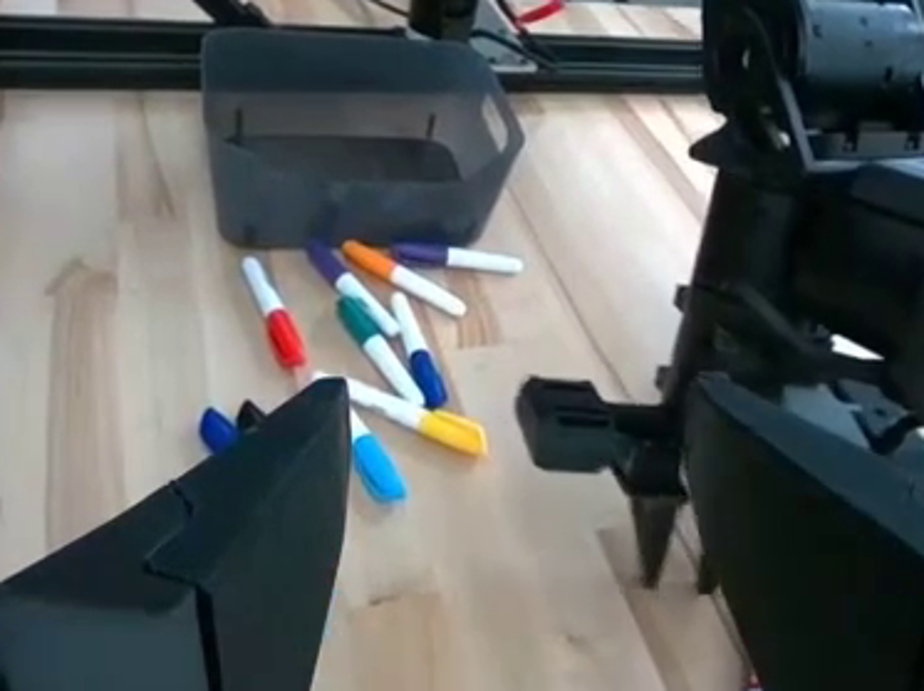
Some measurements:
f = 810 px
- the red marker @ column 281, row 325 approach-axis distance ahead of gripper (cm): 32.1
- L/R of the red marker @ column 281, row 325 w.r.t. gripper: left
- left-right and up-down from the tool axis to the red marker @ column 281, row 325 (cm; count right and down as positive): [-11.0, 12.9]
